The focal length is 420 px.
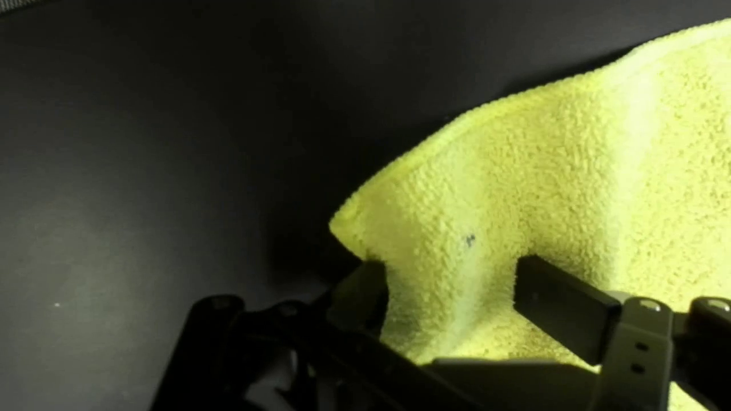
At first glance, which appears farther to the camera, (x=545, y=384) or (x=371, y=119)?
(x=371, y=119)

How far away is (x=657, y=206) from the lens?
149mm

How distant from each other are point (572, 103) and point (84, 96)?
150mm

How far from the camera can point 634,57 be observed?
0.14 m

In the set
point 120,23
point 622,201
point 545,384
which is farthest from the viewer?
point 622,201

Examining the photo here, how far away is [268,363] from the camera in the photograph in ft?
0.31

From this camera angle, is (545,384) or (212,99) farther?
(212,99)

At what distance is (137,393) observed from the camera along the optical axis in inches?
6.02

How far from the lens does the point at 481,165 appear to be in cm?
13.7

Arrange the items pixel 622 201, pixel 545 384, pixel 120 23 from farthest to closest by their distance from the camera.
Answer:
pixel 622 201, pixel 120 23, pixel 545 384

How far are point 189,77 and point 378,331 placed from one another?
9.4 centimetres

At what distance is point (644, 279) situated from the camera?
0.15 meters

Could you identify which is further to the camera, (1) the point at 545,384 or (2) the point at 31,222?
(2) the point at 31,222

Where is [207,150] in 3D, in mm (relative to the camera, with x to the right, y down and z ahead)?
(-51, -18, 134)

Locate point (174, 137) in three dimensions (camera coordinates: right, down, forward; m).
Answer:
(-0.061, -0.022, 0.132)

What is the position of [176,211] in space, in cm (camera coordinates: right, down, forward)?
(-6.3, 0.1, 13.8)

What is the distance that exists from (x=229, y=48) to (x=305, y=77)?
0.02m

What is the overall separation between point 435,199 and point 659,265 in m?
0.09

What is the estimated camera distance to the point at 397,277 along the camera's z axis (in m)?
0.14

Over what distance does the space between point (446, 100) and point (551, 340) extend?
0.10 metres

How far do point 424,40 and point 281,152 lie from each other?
0.06 meters

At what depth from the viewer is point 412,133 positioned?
0.14m

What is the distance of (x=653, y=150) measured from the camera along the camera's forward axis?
0.473 feet
